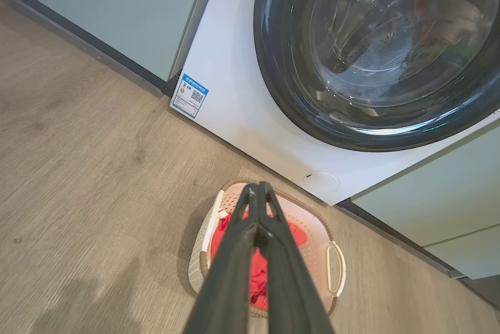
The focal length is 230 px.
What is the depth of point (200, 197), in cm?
55.4
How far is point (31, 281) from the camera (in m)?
0.326
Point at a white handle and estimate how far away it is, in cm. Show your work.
Location: (337, 291)
Edges: (335, 242), (337, 296)
Size in the image = √((337 − 335)² + (296 − 242)²) = 54 px
Actual size ≈ 10.6 cm
Distance from the camera = focal length × actual size ÷ size in the image = 230 × 10.6 ÷ 54 = 45.1 cm
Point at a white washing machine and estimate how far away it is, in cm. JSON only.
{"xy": [340, 86], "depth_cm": 47.1}
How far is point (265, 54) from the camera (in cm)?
42.3
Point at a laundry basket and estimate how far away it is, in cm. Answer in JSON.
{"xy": [315, 249], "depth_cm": 52.6}
